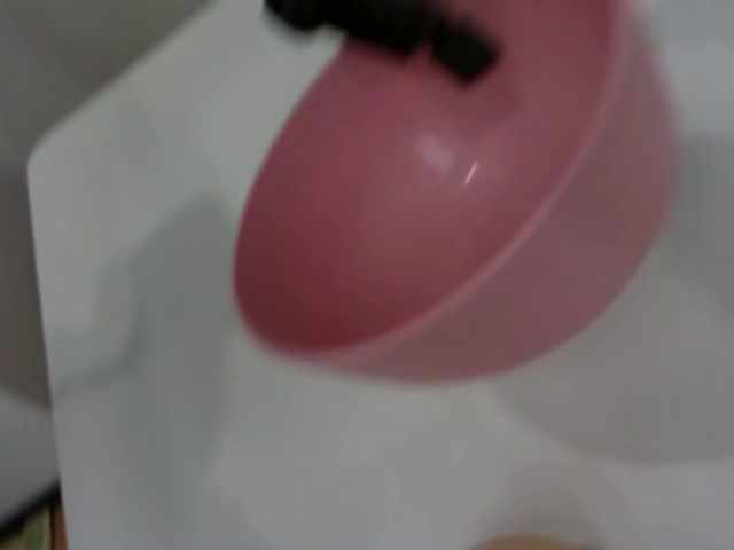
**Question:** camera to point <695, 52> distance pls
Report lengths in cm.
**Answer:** 31.0 centimetres

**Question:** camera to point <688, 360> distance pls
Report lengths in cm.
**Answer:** 25.2 centimetres

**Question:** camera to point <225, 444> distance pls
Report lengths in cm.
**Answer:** 34.7 centimetres

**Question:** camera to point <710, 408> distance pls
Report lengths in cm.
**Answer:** 24.0 centimetres

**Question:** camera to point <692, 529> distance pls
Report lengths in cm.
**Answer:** 22.4 centimetres

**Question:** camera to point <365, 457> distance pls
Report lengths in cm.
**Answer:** 30.1 centimetres

